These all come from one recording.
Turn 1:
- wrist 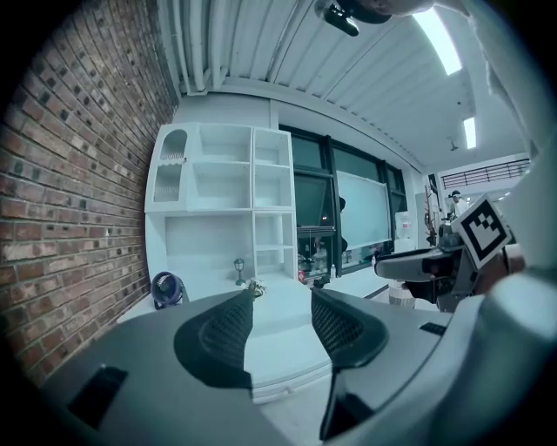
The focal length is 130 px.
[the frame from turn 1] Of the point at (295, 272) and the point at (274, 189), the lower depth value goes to the point at (295, 272).
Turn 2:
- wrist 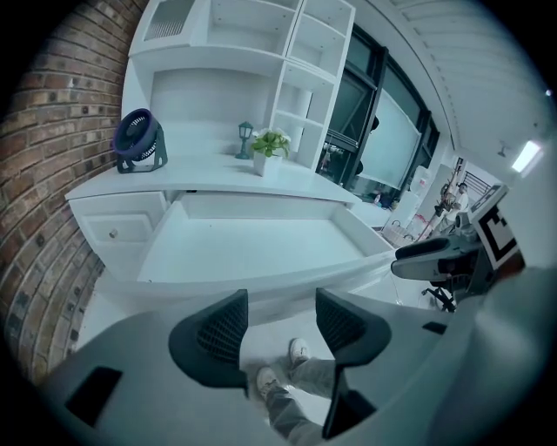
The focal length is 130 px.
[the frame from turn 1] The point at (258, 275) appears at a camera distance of 1.0 meters.
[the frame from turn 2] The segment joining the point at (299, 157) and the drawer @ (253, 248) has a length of 0.7 meters.
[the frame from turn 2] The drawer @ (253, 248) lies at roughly 0.3 meters from the camera.
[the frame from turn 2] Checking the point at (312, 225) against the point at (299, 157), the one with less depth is the point at (312, 225).
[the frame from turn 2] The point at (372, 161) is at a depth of 1.5 meters.
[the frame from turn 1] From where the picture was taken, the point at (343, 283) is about 1.6 meters away.
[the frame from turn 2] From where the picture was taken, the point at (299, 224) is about 0.5 meters away.
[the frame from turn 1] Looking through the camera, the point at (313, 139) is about 1.9 meters away.
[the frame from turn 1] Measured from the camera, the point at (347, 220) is 1.9 meters away.
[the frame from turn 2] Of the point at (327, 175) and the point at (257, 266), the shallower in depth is the point at (257, 266).
